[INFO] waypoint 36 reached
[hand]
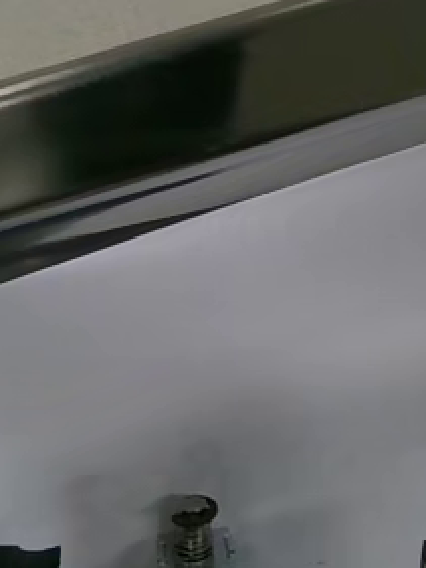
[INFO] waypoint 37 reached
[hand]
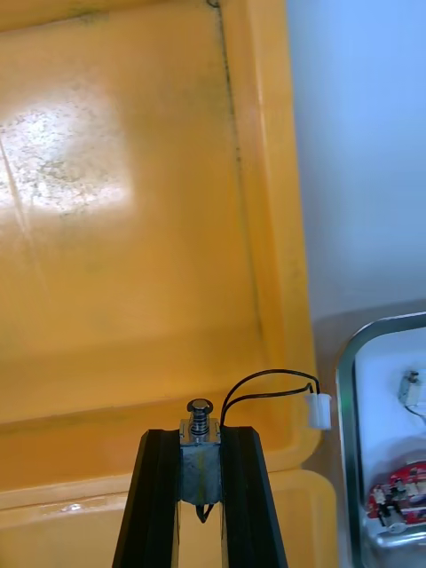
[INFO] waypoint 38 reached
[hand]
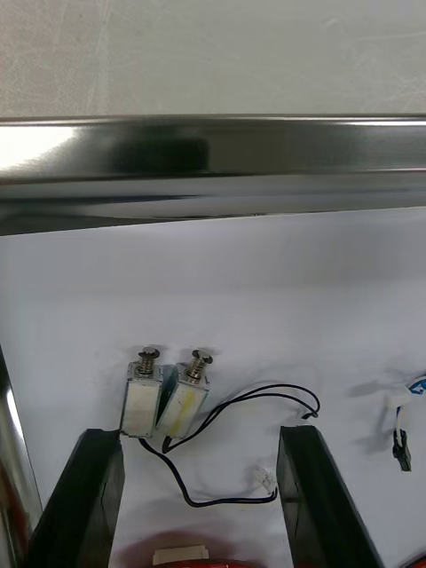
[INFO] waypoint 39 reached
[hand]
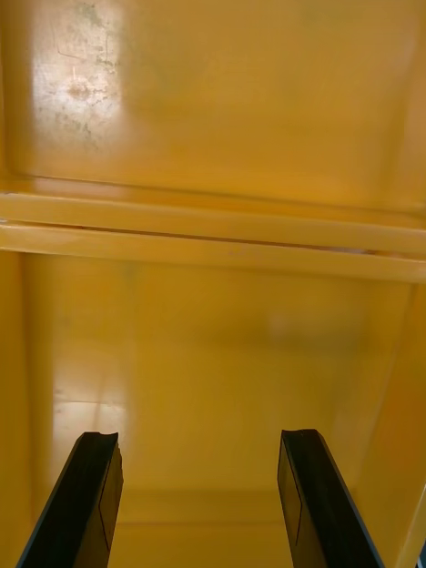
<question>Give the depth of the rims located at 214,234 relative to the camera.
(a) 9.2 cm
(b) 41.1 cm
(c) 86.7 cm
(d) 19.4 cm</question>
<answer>d</answer>
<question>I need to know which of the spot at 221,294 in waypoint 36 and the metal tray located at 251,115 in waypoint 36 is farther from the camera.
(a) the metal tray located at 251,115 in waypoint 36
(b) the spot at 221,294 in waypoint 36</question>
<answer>b</answer>
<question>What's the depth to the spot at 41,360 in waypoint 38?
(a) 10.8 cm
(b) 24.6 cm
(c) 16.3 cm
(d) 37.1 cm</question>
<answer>a</answer>
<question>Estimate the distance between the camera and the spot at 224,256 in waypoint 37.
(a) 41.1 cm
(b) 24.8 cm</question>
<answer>b</answer>
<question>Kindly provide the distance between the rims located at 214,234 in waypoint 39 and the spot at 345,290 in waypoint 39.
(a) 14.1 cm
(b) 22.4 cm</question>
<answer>a</answer>
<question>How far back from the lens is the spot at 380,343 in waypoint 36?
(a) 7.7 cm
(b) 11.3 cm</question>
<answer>b</answer>
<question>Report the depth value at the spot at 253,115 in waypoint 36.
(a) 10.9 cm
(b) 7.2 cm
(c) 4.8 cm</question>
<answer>b</answer>
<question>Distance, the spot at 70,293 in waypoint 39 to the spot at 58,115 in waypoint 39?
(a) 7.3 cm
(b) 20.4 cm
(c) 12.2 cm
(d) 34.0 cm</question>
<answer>c</answer>
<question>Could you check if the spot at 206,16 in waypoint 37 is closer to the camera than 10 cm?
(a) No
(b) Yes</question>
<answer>a</answer>
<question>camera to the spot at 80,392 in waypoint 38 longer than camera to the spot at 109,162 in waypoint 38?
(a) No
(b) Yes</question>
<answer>b</answer>
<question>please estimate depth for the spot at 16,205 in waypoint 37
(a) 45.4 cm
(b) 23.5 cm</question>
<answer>b</answer>
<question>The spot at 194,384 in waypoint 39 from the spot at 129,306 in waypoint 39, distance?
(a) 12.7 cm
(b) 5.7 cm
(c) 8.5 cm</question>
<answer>c</answer>
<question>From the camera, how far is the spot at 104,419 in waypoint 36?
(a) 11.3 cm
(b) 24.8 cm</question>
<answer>a</answer>
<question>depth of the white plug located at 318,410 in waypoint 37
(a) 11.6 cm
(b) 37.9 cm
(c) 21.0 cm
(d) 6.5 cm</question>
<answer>c</answer>
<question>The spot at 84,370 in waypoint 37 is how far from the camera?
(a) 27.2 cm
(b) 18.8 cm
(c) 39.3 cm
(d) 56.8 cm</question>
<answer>a</answer>
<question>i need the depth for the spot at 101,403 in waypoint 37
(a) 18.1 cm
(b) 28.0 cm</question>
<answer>b</answer>
